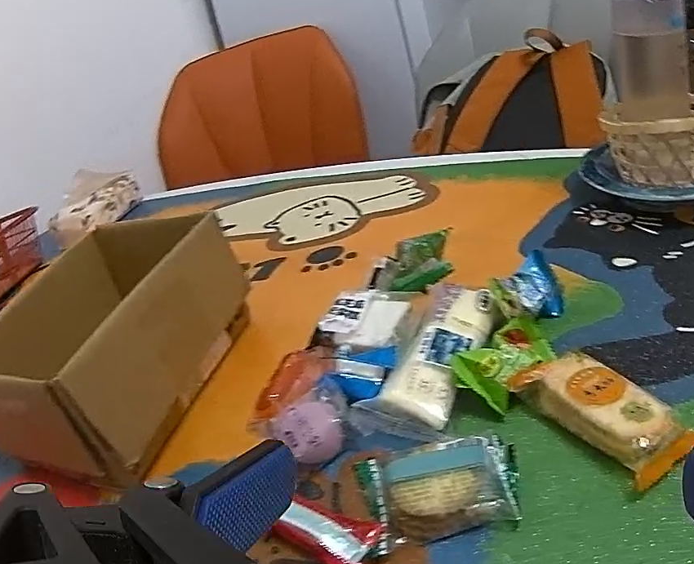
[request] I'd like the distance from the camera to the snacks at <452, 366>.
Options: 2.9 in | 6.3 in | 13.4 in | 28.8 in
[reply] 13.4 in
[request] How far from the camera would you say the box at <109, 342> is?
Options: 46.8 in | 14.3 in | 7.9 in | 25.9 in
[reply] 14.3 in
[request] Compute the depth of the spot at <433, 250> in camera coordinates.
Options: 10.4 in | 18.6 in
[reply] 18.6 in
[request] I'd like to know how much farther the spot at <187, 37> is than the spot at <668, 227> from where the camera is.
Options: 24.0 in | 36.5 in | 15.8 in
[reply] 36.5 in
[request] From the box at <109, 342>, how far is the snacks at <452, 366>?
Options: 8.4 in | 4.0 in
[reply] 8.4 in
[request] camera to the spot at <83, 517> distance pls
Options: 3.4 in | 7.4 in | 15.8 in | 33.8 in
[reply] 3.4 in
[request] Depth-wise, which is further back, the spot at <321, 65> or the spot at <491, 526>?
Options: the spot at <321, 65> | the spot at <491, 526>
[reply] the spot at <321, 65>
